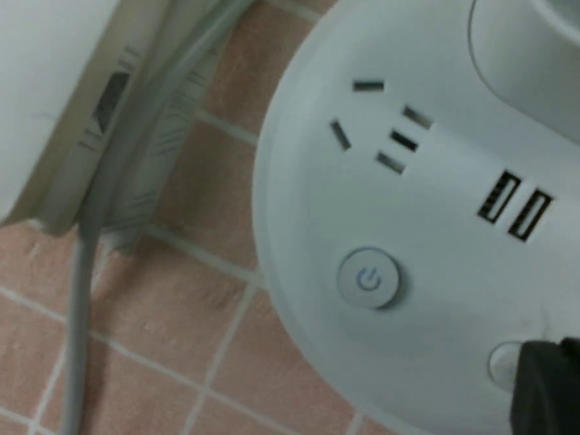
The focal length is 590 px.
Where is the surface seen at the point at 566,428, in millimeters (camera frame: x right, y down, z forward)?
(41, 31, 85)

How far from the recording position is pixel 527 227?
0.464 ft

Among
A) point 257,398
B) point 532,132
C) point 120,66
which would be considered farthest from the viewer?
point 257,398

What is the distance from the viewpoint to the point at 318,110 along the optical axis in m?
0.148

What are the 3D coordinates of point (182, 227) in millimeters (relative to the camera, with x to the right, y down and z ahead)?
(-34, 3, 189)

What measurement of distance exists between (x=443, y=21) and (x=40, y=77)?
10.1 centimetres

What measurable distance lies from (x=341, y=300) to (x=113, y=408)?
0.312 feet

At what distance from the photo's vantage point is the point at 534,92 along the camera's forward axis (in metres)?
0.122

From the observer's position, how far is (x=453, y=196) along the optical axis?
0.471 feet

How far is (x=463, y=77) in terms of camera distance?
14.1 centimetres

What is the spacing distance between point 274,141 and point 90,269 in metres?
0.078

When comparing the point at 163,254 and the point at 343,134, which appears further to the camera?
the point at 163,254

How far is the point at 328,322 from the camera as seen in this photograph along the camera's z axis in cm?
15.3

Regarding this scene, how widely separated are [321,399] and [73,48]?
0.123 m

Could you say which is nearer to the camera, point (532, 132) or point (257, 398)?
point (532, 132)

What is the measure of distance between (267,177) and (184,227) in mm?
47

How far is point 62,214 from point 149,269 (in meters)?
0.032

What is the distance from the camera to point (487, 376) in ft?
0.479

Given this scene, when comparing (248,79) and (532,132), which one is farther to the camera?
(248,79)

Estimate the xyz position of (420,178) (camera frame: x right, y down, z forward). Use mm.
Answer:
(32, -10, 145)

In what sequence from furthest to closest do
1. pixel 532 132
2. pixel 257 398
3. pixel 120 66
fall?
pixel 257 398 → pixel 120 66 → pixel 532 132

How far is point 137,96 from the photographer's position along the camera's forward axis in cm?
17.5

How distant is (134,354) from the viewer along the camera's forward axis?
0.195 m
